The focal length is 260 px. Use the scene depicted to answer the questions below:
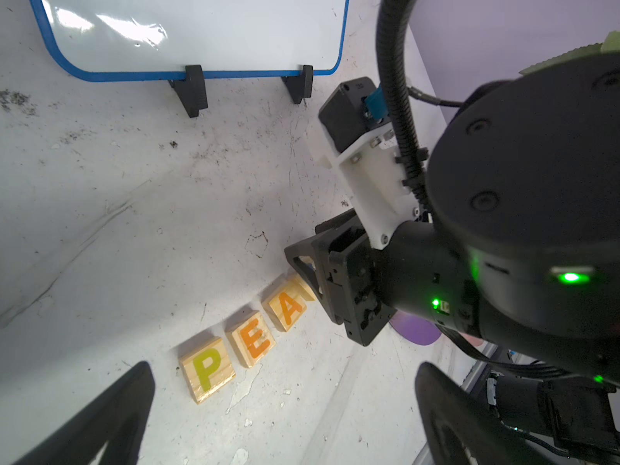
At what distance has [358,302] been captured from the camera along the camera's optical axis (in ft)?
0.55

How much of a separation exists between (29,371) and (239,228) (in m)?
0.16

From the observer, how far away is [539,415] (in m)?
0.37

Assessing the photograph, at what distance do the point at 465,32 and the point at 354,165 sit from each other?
2.182 ft

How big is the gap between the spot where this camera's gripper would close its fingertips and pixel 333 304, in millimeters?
90

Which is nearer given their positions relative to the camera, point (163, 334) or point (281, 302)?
point (163, 334)

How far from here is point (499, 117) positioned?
90 mm

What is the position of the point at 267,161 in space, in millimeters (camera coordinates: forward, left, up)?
(274, 46, 71)

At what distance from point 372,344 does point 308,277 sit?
0.428 ft

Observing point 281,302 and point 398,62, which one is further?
point 281,302

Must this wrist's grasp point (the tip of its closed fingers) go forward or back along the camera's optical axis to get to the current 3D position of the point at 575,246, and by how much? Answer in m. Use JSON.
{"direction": "back", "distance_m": 0.032}

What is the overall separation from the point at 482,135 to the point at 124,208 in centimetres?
21.3

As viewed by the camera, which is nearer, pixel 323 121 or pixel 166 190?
pixel 323 121

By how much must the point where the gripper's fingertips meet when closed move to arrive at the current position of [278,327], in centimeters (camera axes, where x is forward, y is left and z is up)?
(13.4, 2.1, -2.9)

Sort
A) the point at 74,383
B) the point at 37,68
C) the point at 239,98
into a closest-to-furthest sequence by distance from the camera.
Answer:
the point at 74,383 → the point at 37,68 → the point at 239,98

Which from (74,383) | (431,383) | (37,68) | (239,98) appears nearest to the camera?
(431,383)

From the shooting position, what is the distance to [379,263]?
176 millimetres

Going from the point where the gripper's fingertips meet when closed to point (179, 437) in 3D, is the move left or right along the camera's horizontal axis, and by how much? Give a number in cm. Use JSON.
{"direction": "left", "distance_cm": 8.0}

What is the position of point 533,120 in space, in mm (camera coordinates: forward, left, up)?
(83, -66, 31)

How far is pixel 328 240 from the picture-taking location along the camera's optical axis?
0.18m

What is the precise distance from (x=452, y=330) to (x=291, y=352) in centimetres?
13.6

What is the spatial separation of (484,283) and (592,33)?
27.48 inches

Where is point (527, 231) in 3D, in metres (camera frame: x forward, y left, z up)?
(0.070, -0.054, 0.000)

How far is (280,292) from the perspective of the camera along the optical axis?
22.9 centimetres

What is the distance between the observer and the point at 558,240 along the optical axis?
0.07m

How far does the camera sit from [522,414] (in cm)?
38.7

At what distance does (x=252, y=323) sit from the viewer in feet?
0.67
